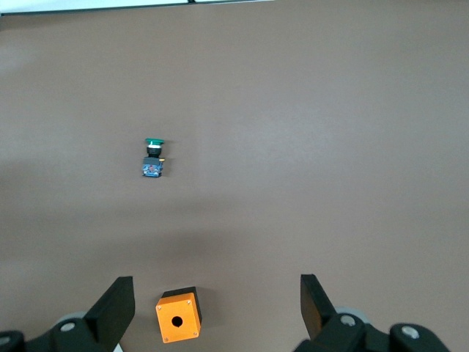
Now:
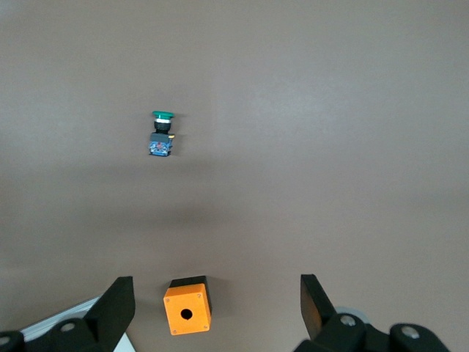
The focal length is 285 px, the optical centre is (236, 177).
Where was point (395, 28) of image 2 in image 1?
[348, 64]
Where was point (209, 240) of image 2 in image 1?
[198, 253]
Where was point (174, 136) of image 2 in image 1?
[164, 159]
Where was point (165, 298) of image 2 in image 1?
[157, 307]
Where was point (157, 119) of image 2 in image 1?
[149, 145]
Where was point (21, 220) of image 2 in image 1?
[26, 240]
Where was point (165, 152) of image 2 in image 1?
[157, 174]
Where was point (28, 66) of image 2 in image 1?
[39, 104]
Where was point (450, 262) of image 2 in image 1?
[417, 265]
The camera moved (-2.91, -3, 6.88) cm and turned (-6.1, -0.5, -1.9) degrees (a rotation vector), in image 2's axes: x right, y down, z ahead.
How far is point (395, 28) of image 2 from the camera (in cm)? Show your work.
Same point in image 1: (348, 64)
Lens distortion: small
With the camera's turn undone = (348, 64) rotated by (6.1, 0.5, 1.9) degrees = (361, 31)
Disparity in x = 361 - 395 = -34 px
Pixels from centre = 361 - 236 = 125 px
Depth = (focal length * move right - pixels from centre * move ahead) / disparity = (285 * (-2.91) - 125 * 6.88) / (-34) = (-829.35 - 860) / (-34) = -1689.35 / (-34) = 49.7 cm
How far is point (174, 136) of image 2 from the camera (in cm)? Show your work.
Same point in image 1: (164, 159)
Lens distortion: small
With the camera's turn undone = (164, 159) rotated by (6.1, 0.5, 1.9) degrees = (167, 126)
Disparity in y = 126 - 136 = -10 px
Pixels from centre = 126 - 177 = -51 px
Depth = (focal length * move down - pixels from centre * move ahead) / disparity = (285 * (-3) - (-51) * 6.88) / (-10) = (-855 - (-350.88)) / (-10) = -504.12 / (-10) = 50.4 cm
